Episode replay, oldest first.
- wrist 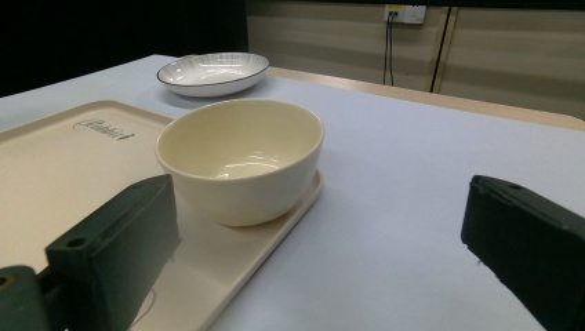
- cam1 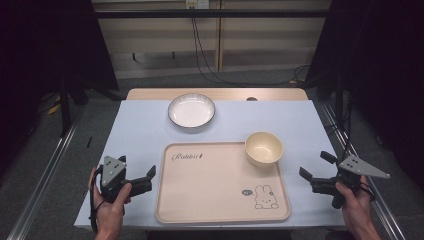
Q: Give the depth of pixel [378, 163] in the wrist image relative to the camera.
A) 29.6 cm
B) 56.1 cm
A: A)
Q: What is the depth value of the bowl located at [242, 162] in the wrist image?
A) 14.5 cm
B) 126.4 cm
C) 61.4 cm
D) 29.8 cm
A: D)
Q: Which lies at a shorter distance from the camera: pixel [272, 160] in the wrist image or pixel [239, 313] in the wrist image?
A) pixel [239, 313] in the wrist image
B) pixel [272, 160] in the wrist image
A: A)
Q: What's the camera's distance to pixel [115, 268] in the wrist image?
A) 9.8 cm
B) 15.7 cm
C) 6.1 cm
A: C)
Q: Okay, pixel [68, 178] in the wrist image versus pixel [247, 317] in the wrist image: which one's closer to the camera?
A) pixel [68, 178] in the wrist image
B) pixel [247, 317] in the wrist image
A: B)
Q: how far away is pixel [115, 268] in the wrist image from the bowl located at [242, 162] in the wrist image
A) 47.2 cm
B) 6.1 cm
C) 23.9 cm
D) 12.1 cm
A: C)
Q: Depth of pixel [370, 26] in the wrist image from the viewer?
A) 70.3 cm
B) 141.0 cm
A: B)
